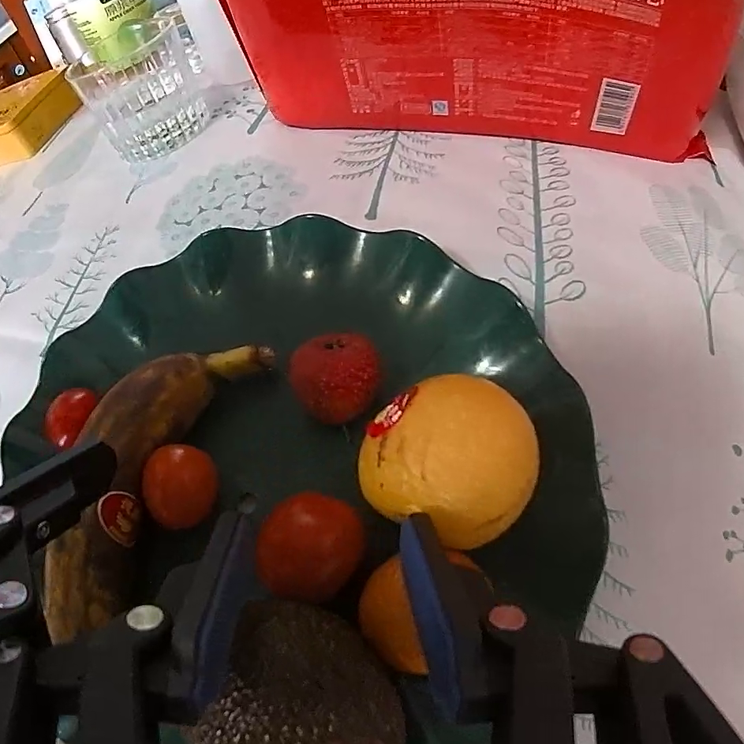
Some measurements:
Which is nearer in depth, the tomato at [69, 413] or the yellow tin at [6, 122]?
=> The tomato.
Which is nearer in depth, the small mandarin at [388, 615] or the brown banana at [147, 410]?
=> The small mandarin.
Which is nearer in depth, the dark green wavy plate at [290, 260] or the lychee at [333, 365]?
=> The lychee.
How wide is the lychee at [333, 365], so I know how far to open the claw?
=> 3.2 cm.
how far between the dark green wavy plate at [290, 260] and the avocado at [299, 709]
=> 17.2 cm.
